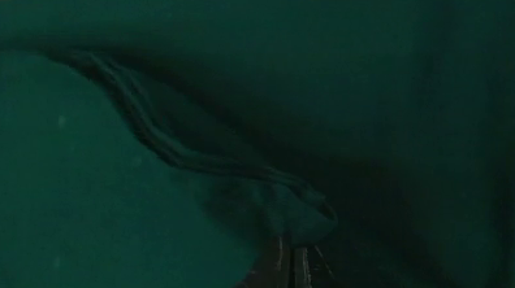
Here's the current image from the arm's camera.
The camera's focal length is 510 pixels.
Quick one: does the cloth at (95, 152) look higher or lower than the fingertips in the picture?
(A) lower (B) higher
B
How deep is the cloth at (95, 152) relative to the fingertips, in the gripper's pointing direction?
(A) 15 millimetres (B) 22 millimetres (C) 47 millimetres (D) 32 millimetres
C
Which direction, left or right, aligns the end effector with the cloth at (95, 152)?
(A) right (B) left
B
